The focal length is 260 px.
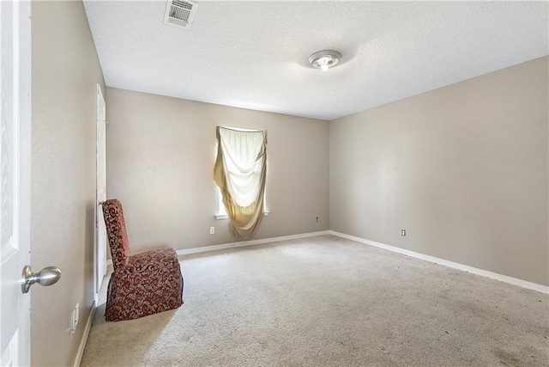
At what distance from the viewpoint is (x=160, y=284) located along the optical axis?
236 centimetres

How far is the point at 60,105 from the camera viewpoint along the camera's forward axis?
4.48 feet

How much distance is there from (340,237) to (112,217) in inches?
163

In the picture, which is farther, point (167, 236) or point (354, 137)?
point (354, 137)

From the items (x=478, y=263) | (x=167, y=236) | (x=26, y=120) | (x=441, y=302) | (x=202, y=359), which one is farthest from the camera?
(x=167, y=236)

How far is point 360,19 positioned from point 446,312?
8.62 feet

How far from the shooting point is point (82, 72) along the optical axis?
193 cm

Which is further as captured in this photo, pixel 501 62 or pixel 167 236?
pixel 167 236

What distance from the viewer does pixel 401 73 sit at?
314 cm

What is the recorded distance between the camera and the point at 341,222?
5.33m

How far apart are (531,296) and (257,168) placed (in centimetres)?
385

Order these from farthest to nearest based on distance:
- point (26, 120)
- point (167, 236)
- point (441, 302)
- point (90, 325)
point (167, 236)
point (441, 302)
point (90, 325)
point (26, 120)

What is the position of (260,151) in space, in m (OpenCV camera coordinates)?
(-0.26, -0.58, 4.73)

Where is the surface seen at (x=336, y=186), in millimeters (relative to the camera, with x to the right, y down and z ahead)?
(1304, 54, 5453)

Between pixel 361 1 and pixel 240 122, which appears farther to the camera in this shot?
pixel 240 122

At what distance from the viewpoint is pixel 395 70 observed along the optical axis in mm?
3064

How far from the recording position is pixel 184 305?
2.47m

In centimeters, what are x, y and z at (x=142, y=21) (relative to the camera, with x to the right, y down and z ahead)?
(-107, -132, 212)

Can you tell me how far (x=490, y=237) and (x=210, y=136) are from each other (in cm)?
412

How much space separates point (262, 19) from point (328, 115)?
331cm

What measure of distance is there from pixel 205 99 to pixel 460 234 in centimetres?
413

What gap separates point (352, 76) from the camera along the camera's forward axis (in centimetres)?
321

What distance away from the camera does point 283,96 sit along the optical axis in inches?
157
